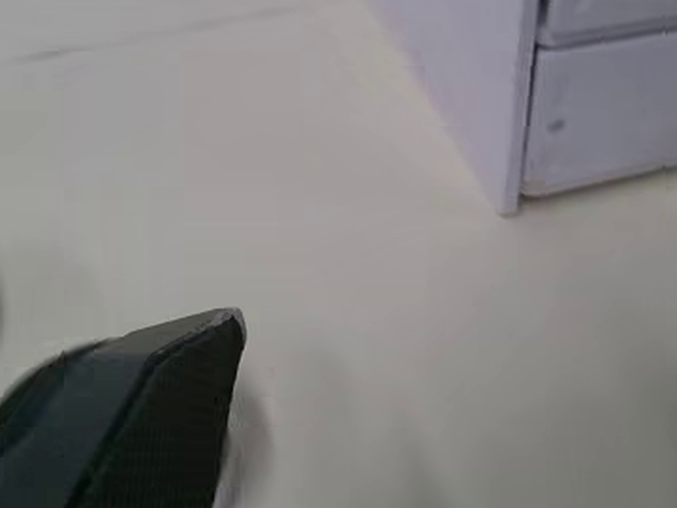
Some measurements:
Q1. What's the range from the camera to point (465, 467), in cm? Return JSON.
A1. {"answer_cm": 17.3}

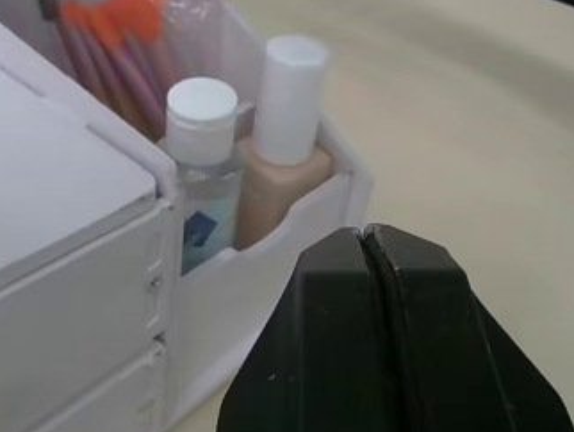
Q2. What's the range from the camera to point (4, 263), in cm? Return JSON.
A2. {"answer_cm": 14.9}

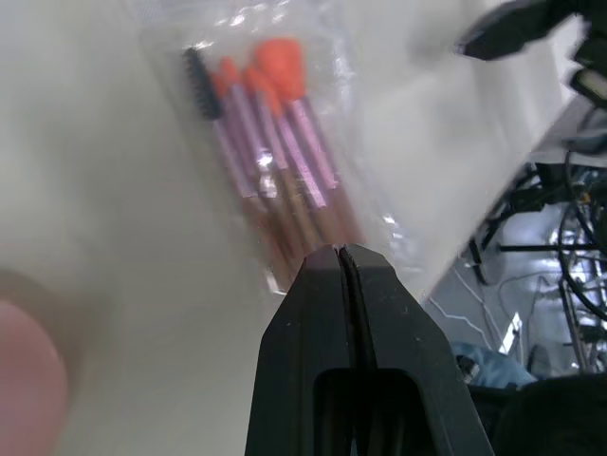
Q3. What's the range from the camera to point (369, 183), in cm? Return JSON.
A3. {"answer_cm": 18.0}

